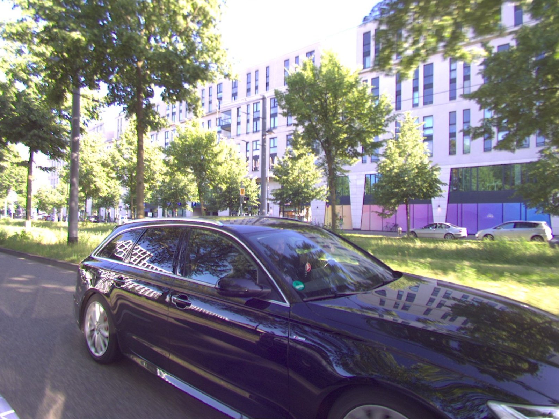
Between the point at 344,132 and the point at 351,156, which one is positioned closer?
the point at 344,132

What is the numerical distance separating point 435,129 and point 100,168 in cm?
3626

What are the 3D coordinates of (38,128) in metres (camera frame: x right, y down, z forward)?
(-10.30, -3.38, 14.22)

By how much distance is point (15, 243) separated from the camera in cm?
1267

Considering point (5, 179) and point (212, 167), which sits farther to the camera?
point (5, 179)

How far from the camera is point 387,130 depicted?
58.7ft

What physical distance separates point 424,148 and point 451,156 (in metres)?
13.0

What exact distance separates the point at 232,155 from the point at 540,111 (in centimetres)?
2973

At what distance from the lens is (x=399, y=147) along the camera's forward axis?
91.5 ft

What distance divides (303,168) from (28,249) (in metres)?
26.5

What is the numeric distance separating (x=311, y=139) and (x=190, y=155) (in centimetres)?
848

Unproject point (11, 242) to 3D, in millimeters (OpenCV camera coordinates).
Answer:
(-10659, 1265, 13147)

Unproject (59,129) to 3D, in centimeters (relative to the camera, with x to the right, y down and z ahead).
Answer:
(-961, -342, 1457)

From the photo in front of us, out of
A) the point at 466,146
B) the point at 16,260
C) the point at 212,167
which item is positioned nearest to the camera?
the point at 16,260

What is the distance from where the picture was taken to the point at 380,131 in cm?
1787

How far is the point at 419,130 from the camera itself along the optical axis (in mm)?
27724

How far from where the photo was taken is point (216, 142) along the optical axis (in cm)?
2441

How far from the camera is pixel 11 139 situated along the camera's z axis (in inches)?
546

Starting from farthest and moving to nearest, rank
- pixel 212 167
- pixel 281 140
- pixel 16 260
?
pixel 281 140
pixel 212 167
pixel 16 260

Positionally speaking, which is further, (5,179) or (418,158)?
(5,179)

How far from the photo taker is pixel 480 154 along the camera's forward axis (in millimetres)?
36640

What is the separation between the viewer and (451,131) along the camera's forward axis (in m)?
38.4

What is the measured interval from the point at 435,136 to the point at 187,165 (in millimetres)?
27871
